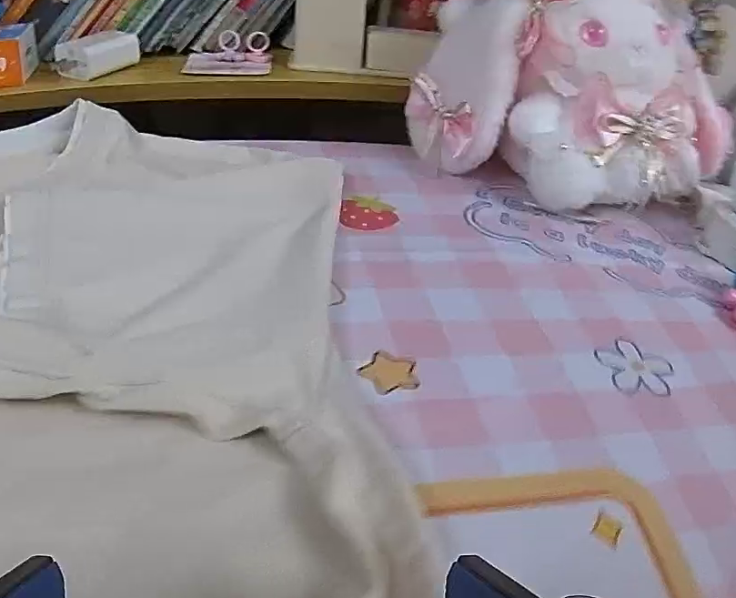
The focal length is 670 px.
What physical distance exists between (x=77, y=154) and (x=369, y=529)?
0.316m

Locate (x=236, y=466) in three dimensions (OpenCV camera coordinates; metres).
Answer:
(-0.046, 0.059, 0.230)

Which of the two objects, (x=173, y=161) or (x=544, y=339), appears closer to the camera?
(x=544, y=339)

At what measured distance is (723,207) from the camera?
423 millimetres

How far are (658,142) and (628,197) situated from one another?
47 mm

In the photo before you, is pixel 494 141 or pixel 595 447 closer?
pixel 595 447

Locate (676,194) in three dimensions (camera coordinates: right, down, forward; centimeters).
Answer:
(21.9, -7.9, 44.2)

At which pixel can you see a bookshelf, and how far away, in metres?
(91, 79), 0.452 metres

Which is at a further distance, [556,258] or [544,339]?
[556,258]

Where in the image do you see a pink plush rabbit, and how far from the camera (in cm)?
[575,79], 39.9 cm

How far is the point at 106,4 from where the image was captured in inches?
18.65

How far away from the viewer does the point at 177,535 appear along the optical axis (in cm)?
20.2

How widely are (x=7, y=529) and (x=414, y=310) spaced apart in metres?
0.203

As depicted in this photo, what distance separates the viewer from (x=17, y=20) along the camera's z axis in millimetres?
465

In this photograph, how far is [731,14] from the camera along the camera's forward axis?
0.503m

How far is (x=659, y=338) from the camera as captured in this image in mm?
334

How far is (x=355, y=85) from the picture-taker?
48.0 cm

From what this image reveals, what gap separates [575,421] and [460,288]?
97 mm

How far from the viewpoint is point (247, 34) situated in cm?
50.5
